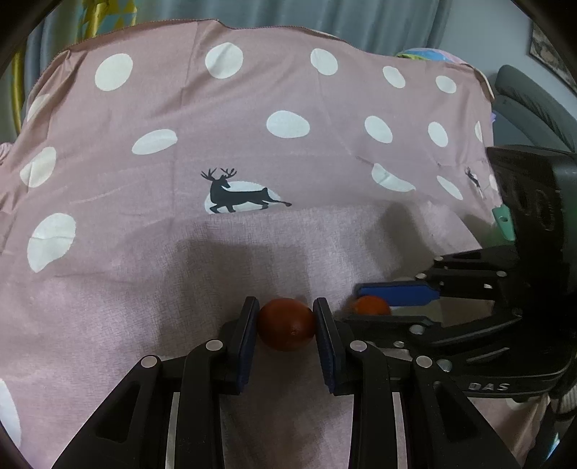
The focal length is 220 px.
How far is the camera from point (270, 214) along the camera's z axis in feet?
0.506

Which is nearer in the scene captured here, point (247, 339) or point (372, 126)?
point (247, 339)

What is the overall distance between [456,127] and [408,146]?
22.3cm

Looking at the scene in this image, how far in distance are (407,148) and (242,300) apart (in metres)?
0.443

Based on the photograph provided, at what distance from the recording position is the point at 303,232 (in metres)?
0.158

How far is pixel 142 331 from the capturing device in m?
0.099

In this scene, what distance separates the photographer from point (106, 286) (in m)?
0.111

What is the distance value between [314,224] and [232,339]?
0.104 metres

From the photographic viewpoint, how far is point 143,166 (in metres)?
0.209

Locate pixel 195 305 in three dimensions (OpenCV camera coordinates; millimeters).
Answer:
(-50, 32, 112)

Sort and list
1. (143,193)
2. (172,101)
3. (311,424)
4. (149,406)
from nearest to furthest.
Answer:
(149,406)
(311,424)
(143,193)
(172,101)

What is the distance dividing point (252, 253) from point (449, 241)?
212 millimetres

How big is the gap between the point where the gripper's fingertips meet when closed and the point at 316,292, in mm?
29

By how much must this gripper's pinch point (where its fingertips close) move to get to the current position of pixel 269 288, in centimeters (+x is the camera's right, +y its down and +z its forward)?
(-1.0, -0.8, 0.8)

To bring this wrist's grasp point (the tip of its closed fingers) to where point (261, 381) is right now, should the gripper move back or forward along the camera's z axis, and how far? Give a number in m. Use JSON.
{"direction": "back", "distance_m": 0.024}

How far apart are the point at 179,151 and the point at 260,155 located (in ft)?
0.343

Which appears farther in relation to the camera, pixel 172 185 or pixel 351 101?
pixel 351 101

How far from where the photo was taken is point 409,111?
0.396 meters

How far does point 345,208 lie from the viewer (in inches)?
6.93

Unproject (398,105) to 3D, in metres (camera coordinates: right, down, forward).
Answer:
(0.256, -0.323, 0.390)

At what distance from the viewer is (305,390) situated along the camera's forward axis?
0.360ft

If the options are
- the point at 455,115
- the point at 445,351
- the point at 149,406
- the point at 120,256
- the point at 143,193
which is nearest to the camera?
the point at 149,406

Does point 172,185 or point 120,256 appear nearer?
point 120,256

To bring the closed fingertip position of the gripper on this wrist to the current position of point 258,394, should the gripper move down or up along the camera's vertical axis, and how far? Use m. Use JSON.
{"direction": "down", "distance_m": 0.046}

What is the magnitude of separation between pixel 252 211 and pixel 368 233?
0.095m

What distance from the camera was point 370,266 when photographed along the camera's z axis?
17.1 cm

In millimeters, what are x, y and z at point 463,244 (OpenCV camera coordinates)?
(201, -3, 194)
